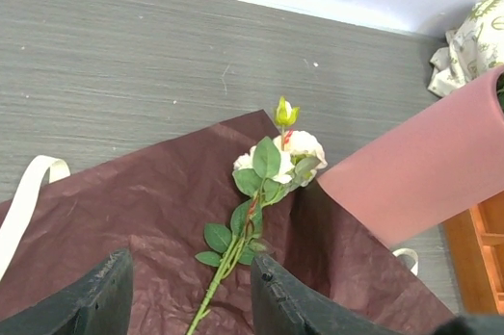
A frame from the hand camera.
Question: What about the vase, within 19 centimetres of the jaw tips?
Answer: No

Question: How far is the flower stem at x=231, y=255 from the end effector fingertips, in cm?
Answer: 33.8 centimetres

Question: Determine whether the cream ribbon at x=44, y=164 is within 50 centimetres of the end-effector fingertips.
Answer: Yes

